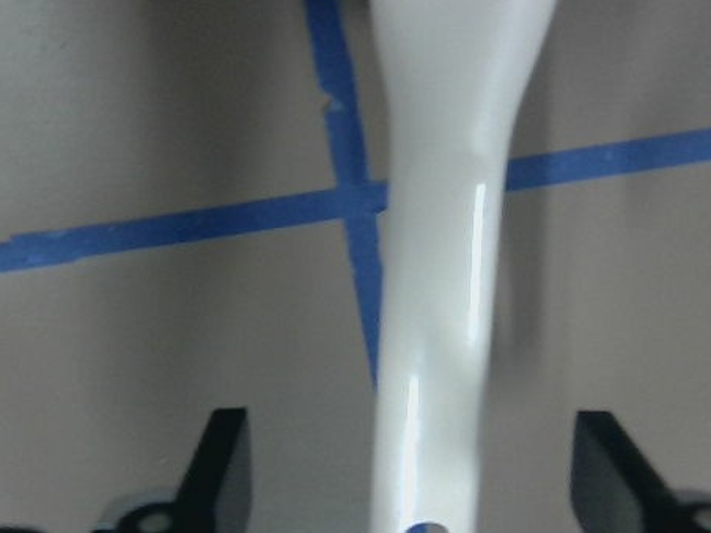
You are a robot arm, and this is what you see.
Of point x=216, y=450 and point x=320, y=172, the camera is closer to point x=216, y=450.
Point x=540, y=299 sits twenty-three centimetres from the camera.
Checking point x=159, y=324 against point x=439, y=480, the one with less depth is point x=439, y=480.
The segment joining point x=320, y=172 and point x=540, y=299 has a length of eight centimetres.
